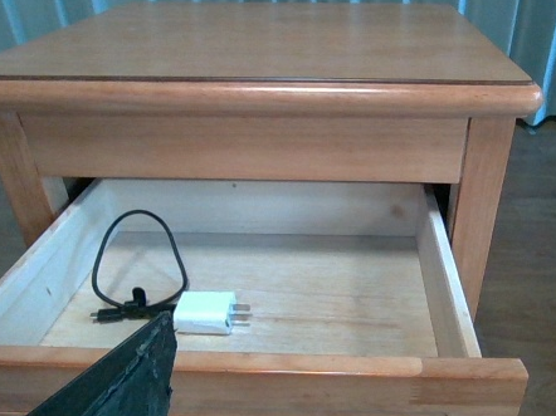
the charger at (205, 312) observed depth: 41 cm
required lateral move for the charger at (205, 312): left
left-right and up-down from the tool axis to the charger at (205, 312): 11 cm to the left, 21 cm down
